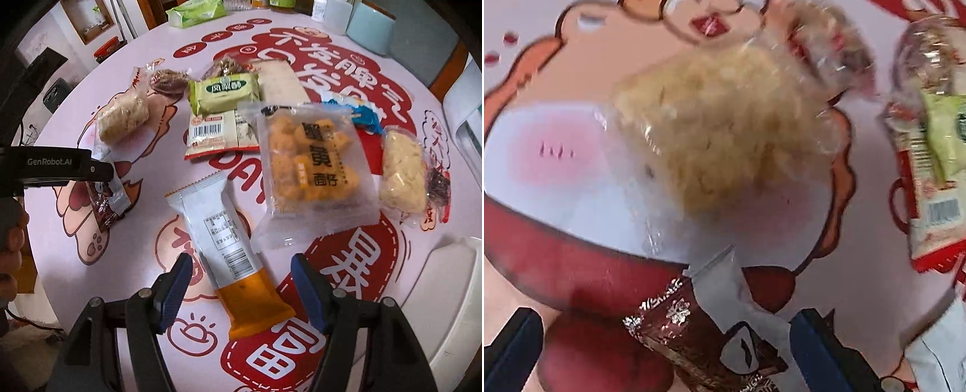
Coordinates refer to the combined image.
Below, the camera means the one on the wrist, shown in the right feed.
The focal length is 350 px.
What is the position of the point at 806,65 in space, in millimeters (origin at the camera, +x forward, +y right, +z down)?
(137, 36, -54)

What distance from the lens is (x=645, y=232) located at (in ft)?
0.45

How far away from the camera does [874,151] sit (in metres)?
0.17

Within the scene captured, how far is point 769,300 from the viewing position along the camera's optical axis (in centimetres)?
14.4

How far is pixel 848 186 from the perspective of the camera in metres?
0.16

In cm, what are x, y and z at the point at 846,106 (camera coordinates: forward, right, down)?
(16.9, 6.4, -4.7)

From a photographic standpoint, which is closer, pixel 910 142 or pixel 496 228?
pixel 496 228

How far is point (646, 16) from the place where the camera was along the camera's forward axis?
0.15 metres

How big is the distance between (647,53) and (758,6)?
0.07 m

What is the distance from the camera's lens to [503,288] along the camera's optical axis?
0.397 ft

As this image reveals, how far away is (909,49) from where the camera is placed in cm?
15.8

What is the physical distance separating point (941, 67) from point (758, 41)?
0.349 ft

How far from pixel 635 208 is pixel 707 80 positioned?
0.06 metres

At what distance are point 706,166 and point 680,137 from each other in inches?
0.53

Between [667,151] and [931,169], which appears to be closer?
[667,151]

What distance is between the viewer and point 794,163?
13.7cm

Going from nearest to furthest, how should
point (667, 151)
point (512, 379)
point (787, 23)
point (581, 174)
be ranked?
point (512, 379), point (667, 151), point (581, 174), point (787, 23)

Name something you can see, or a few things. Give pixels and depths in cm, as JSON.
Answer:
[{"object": "brown foil snack", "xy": [710, 366], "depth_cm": 12.1}, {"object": "puffed rice cake", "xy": [722, 137], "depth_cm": 12.0}]
